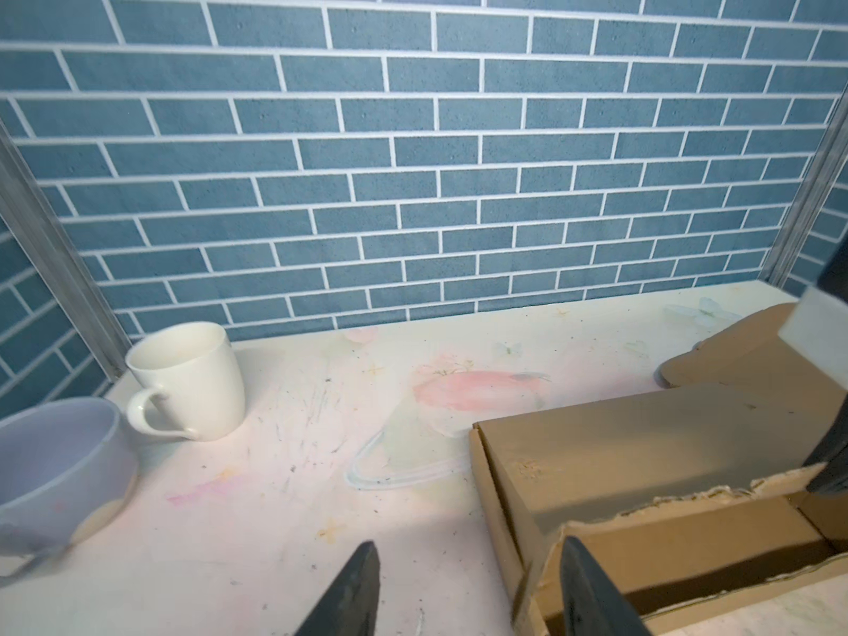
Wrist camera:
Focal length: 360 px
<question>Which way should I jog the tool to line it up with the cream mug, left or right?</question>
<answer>Left.</answer>
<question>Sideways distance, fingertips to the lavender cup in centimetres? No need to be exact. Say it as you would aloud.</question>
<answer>Left thirty-eight centimetres.</answer>
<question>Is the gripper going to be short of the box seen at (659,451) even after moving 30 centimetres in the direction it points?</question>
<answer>No.</answer>
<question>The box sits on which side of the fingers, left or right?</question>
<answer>Right.</answer>
